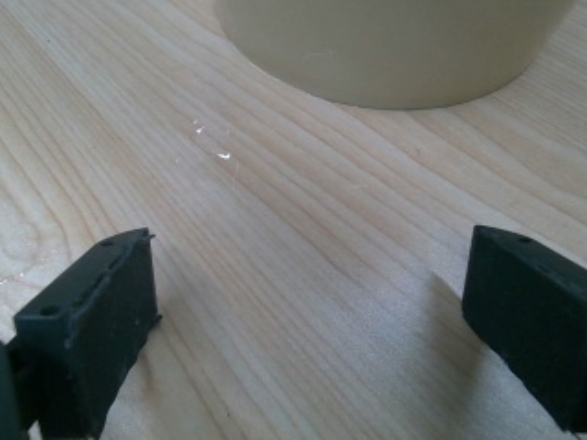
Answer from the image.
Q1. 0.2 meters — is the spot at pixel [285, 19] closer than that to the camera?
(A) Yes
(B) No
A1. A

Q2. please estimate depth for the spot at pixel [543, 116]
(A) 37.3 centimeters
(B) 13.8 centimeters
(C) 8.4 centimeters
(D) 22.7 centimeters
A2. B

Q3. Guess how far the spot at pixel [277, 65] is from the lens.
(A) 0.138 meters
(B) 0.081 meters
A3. A

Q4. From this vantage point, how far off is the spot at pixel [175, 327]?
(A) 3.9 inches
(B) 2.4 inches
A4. A

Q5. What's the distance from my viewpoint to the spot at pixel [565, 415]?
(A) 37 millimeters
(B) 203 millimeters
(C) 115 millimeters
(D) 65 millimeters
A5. D

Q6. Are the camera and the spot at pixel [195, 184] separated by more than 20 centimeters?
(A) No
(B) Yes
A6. A

